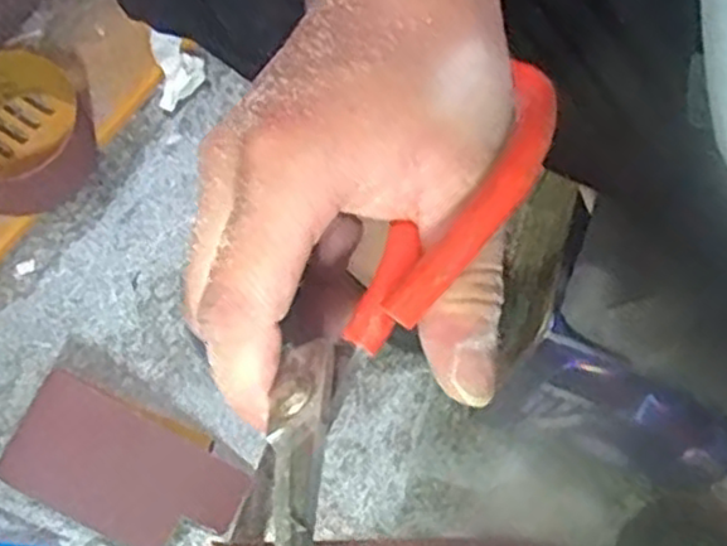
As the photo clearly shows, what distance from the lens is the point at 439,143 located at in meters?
0.215

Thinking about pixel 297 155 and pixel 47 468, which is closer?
pixel 297 155

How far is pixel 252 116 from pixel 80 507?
52.5 centimetres

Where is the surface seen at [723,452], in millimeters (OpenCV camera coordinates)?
(232, 117, 550)

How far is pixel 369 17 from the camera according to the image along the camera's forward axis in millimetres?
223

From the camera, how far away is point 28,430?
0.661 m

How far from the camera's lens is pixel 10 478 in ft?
2.145

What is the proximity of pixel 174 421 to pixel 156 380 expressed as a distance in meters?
0.055

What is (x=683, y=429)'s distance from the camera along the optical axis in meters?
0.548

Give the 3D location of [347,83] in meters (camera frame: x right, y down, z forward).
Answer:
(-0.004, -0.046, 0.210)

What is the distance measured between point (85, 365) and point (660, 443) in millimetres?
498

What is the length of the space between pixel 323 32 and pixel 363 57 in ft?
0.060

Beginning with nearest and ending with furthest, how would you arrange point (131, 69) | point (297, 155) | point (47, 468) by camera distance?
1. point (297, 155)
2. point (47, 468)
3. point (131, 69)

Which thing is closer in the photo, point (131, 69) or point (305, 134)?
point (305, 134)

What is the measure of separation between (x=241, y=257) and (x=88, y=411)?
50.9 centimetres

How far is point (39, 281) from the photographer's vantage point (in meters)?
0.789

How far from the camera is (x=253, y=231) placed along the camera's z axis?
0.201m

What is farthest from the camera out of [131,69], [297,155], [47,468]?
[131,69]

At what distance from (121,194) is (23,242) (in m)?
0.105

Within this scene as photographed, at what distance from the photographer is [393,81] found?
21.3cm

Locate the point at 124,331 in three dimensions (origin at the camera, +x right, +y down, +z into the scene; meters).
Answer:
(-0.225, 0.055, 0.773)

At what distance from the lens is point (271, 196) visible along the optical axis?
202 millimetres
